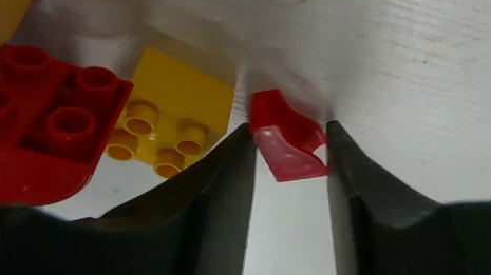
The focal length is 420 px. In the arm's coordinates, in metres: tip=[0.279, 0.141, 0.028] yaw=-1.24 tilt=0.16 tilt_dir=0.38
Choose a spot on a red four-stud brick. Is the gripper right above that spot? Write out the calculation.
Red four-stud brick: pixel (34, 126)
Spot straight below the gripper: (290, 130)
Error right in the image ~ -0.054 m
Error up in the image ~ 0.044 m
Image right, in the arm's axes = (cos(yaw), sin(yaw)) = (cos(-1.24), sin(-1.24)) = (0.325, -0.946)
Image up, in the arm's axes = (-sin(yaw), cos(yaw)) = (0.946, 0.325)
Move = error right * image right + error up * image up = -0.054 * (0.325, -0.946) + 0.044 * (0.946, 0.325) = (0.024, 0.065) m
New position = tip + move = (0.279, 0.141) + (0.024, 0.065) = (0.303, 0.206) m
Distance to move = sqrt(0.024**2 + 0.065**2) = 0.069 m
Lined up (within 0.02 m)? 0.069 >= 0.02, so no
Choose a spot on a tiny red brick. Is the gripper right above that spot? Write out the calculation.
Tiny red brick: pixel (287, 135)
Spot straight below the gripper: (290, 130)
Error right in the image ~ 0.000 m
Error up in the image ~ 0.007 m
Image right, in the arm's axes = (cos(yaw), sin(yaw)) = (cos(-1.24), sin(-1.24)) = (0.325, -0.946)
Image up, in the arm's axes = (-sin(yaw), cos(yaw)) = (0.946, 0.325)
Move = error right * image right + error up * image up = 0.000 * (0.325, -0.946) + 0.007 * (0.946, 0.325) = (0.007, 0.002) m
New position = tip + move = (0.279, 0.141) + (0.007, 0.002) = (0.286, 0.143) m
Distance to move = sqrt(0.007**2 + 0.002**2) = 0.007 m
Lined up (within 0.02 m)? 0.007 < 0.02, so yes
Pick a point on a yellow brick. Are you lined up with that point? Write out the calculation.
Yellow brick: pixel (173, 111)
Spot straight below the gripper: (290, 130)
Error right in the image ~ -0.032 m
Error up in the image ~ 0.027 m
Image right, in the arm's axes = (cos(yaw), sin(yaw)) = (cos(-1.24), sin(-1.24)) = (0.325, -0.946)
Image up, in the arm's axes = (-sin(yaw), cos(yaw)) = (0.946, 0.325)
Move = error right * image right + error up * image up = -0.032 * (0.325, -0.946) + 0.027 * (0.946, 0.325) = (0.015, 0.039) m
New position = tip + move = (0.279, 0.141) + (0.015, 0.039) = (0.294, 0.180) m
Distance to move = sqrt(0.015**2 + 0.039**2) = 0.042 m
Lined up (within 0.02 m)? 0.042 >= 0.02, so no
